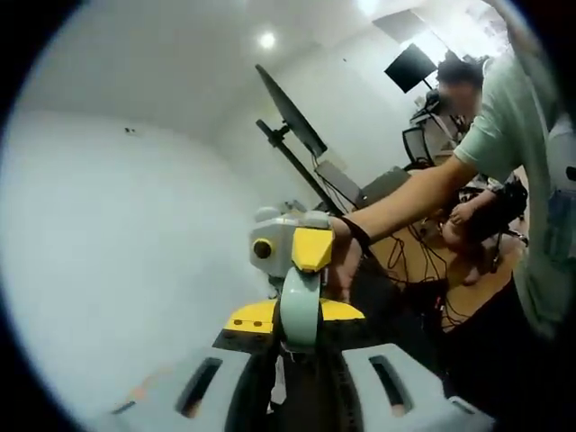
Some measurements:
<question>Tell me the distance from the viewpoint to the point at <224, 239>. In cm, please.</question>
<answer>126.0 cm</answer>
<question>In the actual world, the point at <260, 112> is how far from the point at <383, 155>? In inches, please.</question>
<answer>66.6 in</answer>
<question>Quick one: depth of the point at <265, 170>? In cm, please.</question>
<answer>236.2 cm</answer>
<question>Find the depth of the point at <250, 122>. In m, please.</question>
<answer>2.190 m</answer>
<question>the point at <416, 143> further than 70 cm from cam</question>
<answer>yes</answer>
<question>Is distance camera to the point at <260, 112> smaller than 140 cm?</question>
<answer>no</answer>
